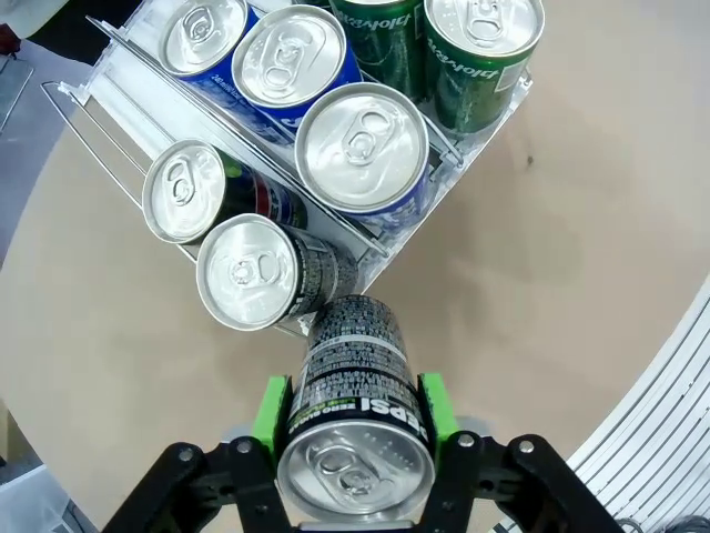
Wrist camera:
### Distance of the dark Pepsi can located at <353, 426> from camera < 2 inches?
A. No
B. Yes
A

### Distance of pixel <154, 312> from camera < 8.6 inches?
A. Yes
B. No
B

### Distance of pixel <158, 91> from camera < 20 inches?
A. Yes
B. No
A

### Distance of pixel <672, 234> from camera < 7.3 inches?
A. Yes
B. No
B

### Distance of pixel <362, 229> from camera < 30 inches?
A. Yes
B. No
A

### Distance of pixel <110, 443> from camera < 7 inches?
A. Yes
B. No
B

